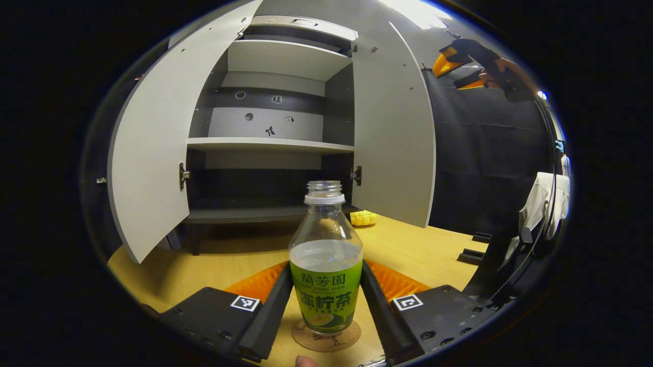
Can you tell how far the point at (379, 226) is from the camera?
(A) 29.1 cm (B) 63.7 cm
(B)
Which of these is closer to the viewer: the point at (336, 75) or the wooden table at pixel (423, 250)?
(A) the wooden table at pixel (423, 250) (B) the point at (336, 75)
(A)
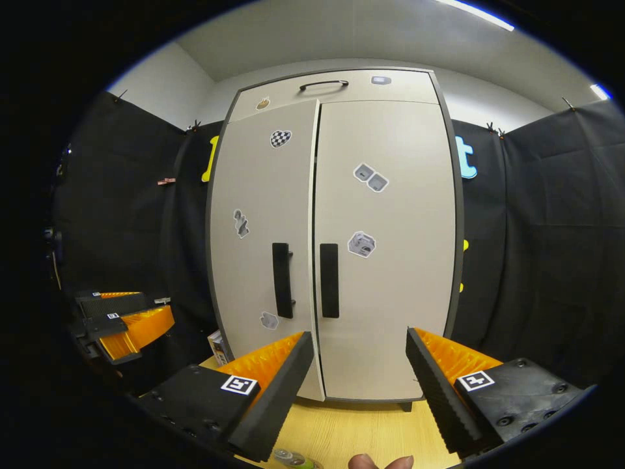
Can you tell how far the cabinet at pixel (385, 287) is from the camera?
(A) 33.5 cm (B) 53.4 cm
(A)
Which of these is closer to the viewer: the small box at pixel (217, 347) or the point at (515, 253)?
(A) the point at (515, 253) (B) the small box at pixel (217, 347)
(B)
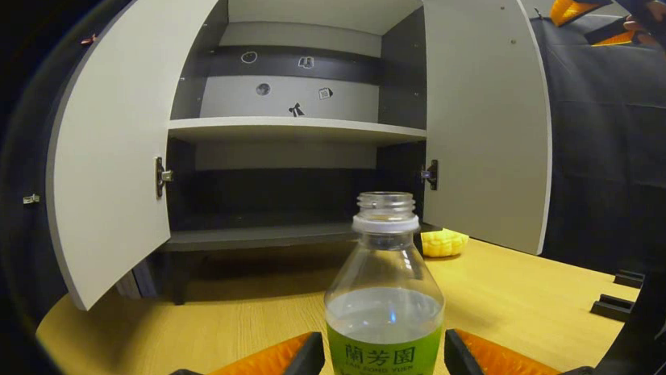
Can you tell how far the point at (272, 102) is from the camera?
(A) 66.3 cm (B) 691.0 cm (C) 144.9 cm (D) 316.4 cm
(A)
Which of these is closer to the viewer: the wooden bench at pixel (191, 323) or the yellow corn-like toy at pixel (443, 243)?
(A) the wooden bench (B) the yellow corn-like toy
(A)
